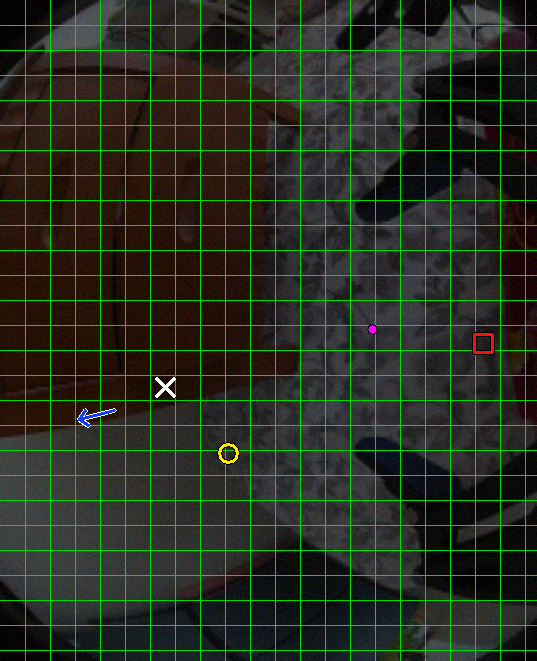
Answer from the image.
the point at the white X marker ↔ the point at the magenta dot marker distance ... 26.5 centimetres.
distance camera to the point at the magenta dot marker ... 31.5 centimetres.
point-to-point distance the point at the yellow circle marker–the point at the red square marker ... 65.8 centimetres.
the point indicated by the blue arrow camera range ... 19.3 centimetres.
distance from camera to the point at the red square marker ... 21.2 centimetres.
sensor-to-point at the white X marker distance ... 26.5 centimetres.
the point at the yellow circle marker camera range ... 64.2 centimetres.
